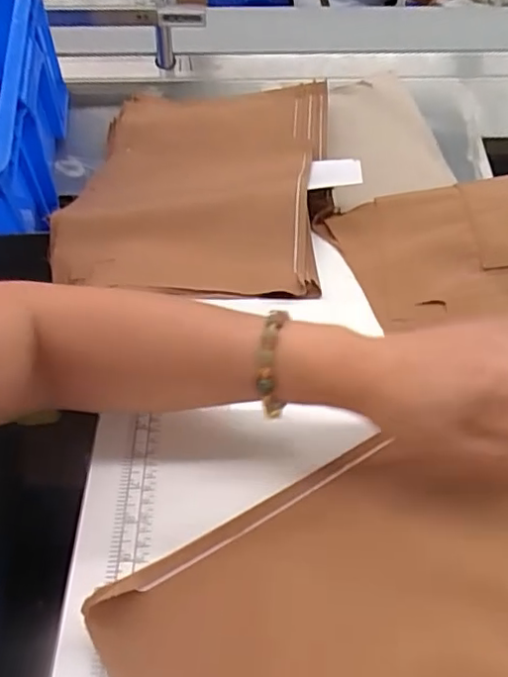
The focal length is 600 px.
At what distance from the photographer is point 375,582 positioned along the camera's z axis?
0.337 metres

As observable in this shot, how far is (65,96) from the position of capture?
84.8 centimetres

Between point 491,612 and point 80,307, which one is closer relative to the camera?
point 491,612

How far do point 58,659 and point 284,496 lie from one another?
15.3 cm

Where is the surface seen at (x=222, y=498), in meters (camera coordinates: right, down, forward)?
(-0.020, 0.101, 0.378)

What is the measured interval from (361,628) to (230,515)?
99mm

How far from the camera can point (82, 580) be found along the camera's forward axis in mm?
336

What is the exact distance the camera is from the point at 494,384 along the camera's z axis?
0.331m

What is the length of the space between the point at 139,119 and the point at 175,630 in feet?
2.280

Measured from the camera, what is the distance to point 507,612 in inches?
12.21

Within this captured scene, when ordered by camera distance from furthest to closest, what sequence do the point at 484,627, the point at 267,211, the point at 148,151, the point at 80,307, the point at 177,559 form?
the point at 148,151, the point at 267,211, the point at 80,307, the point at 177,559, the point at 484,627

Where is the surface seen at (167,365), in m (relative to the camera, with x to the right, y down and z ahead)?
(-0.053, 0.017, 0.368)

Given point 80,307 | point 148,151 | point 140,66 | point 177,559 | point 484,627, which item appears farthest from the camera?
point 140,66

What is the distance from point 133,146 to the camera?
0.789 meters

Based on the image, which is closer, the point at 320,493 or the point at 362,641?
the point at 362,641

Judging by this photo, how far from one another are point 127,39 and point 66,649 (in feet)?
2.756

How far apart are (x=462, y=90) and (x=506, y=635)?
859 mm

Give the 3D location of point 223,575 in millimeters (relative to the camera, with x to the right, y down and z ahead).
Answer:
(-17, 134, 340)

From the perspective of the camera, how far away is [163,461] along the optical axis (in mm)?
403

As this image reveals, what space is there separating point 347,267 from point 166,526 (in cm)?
31.7

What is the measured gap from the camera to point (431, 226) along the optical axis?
1.939ft

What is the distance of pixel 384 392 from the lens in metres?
0.348
